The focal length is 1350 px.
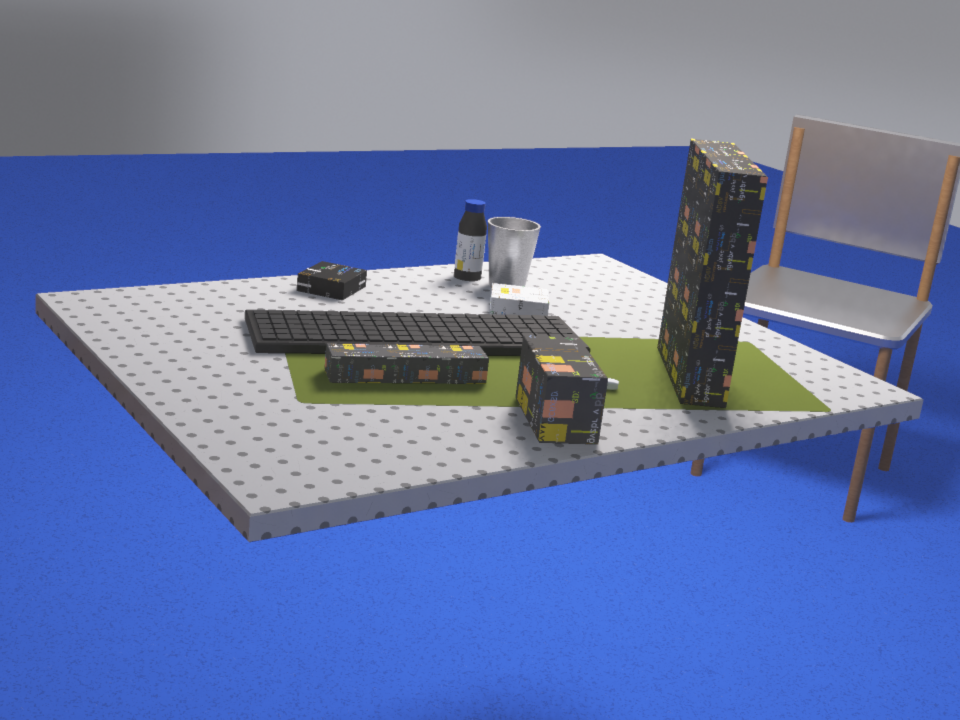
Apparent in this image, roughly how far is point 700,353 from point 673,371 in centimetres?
8.8

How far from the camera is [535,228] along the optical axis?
2.02 meters

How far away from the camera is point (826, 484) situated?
3358 mm

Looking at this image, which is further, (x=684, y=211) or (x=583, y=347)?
(x=684, y=211)

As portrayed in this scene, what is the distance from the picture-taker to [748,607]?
272.2 centimetres

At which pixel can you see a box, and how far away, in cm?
(405, 364), 159.5 cm

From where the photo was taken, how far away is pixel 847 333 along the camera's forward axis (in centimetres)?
304.3

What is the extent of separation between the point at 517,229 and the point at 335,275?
0.30 m

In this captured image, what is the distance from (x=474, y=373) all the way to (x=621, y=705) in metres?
0.96

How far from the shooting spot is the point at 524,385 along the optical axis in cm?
155.4

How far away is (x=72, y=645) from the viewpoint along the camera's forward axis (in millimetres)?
2335

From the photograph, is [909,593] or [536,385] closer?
[536,385]

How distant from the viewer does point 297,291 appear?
190.0 cm

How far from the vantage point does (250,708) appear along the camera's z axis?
2219mm

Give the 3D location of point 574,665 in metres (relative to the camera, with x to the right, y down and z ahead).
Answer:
(0.171, 0.554, 2.448)

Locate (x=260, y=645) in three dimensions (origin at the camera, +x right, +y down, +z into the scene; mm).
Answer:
(-390, 507, 2399)

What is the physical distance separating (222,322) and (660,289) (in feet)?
2.36

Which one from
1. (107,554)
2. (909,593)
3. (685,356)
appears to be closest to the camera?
(685,356)
